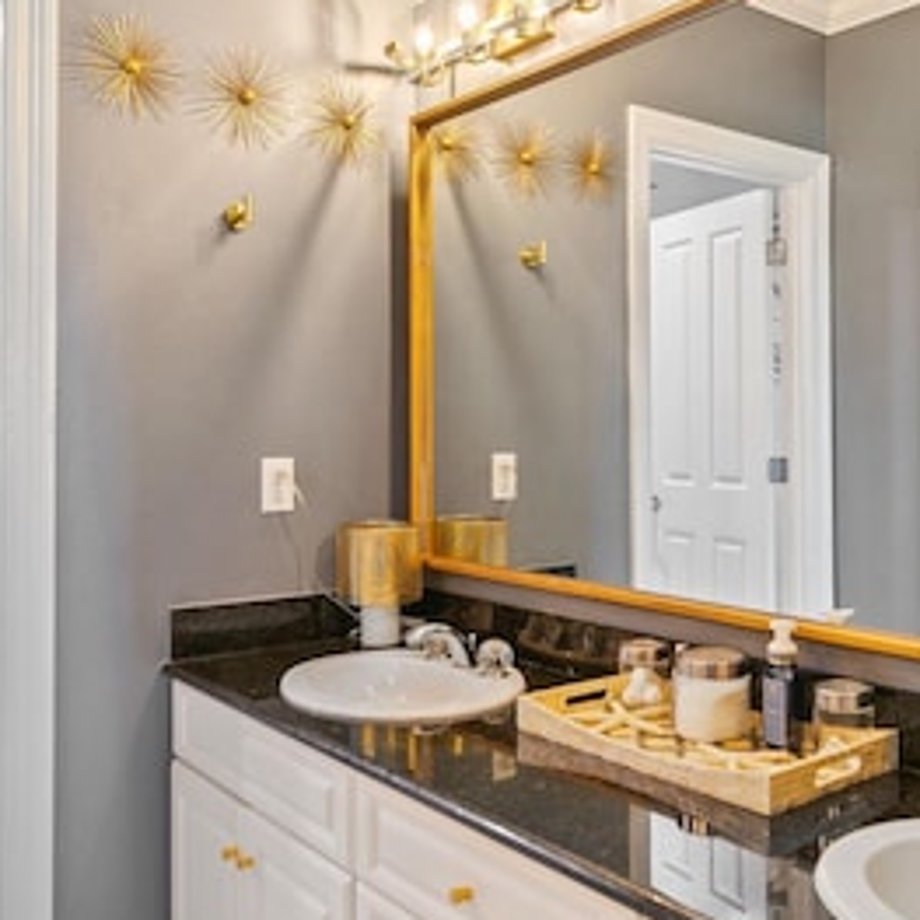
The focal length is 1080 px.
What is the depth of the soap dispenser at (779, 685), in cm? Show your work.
Opposite edges: (779, 618), (779, 751)
Physical size ≈ 18.2 cm
Apparent size = 751 − 618 = 133 px
Depth = focal length × physical size / apparent size = 1080 × 18.2 / 133 = 147.8 cm
